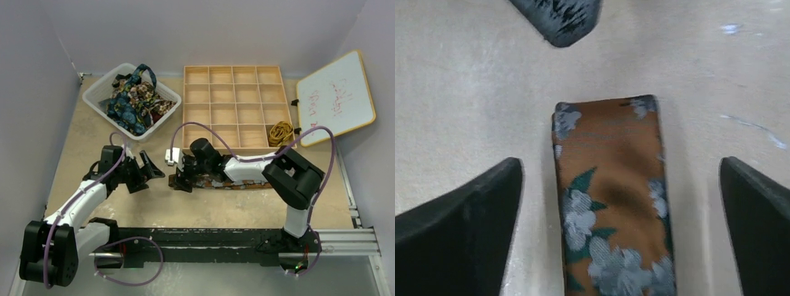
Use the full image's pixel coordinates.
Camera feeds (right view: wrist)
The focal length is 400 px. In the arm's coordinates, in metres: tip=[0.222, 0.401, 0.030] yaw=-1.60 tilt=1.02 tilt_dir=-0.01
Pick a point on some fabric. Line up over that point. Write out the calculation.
Fabric: pixel (618, 163)
Spot straight below the gripper: (620, 164)
Gap right in the image ~ 0.000 m
Gap up in the image ~ 0.000 m
Image right, in the arm's axes = (cos(yaw), sin(yaw)) = (cos(-1.60), sin(-1.60)) = (-0.029, -1.000)
Image up, in the arm's axes = (-sin(yaw), cos(yaw)) = (1.000, -0.029)
Move = gap right * image right + gap up * image up = 0.000 * (-0.029, -1.000) + 0.000 * (1.000, -0.029) = (0.000, 0.000) m
New position = tip + move = (0.222, 0.401) + (0.000, 0.000) = (0.222, 0.401) m
Length of the move = sqrt(0.000**2 + 0.000**2) = 0.000 m
Lined up already (within 0.02 m)? 0.000 < 0.02, so yes
